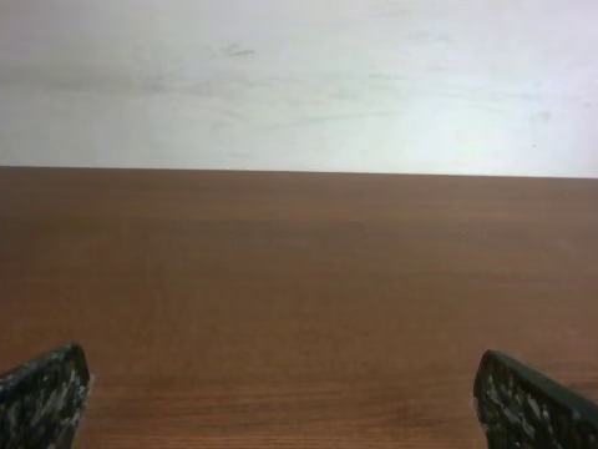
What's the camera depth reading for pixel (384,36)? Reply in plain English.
53.7 centimetres from the camera.
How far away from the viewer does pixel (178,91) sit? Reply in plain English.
Around 55.8 centimetres.
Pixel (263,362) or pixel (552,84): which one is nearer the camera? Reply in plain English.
Pretty sure it's pixel (263,362).
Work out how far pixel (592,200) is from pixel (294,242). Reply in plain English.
Somewhere around 45.3 centimetres.
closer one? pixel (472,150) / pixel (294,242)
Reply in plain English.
The nearer one is pixel (294,242).
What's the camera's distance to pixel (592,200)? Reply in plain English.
58.9 centimetres or so.
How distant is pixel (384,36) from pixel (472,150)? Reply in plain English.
About 22.1 centimetres.
